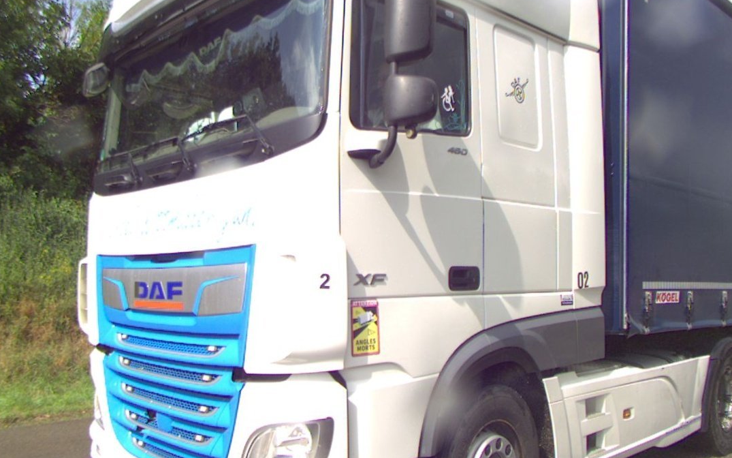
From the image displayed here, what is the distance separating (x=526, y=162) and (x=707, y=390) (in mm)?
3212

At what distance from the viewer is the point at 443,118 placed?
10.7ft

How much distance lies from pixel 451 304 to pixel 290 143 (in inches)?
44.1

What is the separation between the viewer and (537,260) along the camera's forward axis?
13.3 ft

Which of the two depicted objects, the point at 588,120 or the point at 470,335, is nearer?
the point at 470,335

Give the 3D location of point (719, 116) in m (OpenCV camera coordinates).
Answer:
(2.95, -0.89, 6.10)

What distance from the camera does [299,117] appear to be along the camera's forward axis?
3.27 m

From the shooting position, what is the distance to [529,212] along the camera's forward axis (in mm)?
4023

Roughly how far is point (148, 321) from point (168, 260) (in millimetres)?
476

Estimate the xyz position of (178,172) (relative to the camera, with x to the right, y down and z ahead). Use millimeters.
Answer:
(-1142, -333, 4051)

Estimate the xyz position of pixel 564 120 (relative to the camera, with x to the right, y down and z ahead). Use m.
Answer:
(1.21, -0.63, 4.37)

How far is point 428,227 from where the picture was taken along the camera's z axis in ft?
11.1

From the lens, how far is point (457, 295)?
3.53 m

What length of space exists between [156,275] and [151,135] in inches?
44.5

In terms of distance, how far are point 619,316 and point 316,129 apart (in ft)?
9.25

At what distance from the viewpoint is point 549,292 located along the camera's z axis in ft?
13.5

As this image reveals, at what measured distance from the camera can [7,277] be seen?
1101 cm

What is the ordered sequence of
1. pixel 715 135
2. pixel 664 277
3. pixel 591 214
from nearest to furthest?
pixel 591 214, pixel 664 277, pixel 715 135

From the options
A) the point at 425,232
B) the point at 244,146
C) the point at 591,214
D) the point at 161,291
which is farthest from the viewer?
the point at 591,214

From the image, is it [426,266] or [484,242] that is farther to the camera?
[484,242]

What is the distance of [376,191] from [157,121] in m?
2.27

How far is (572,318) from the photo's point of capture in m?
4.17

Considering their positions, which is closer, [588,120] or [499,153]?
[499,153]
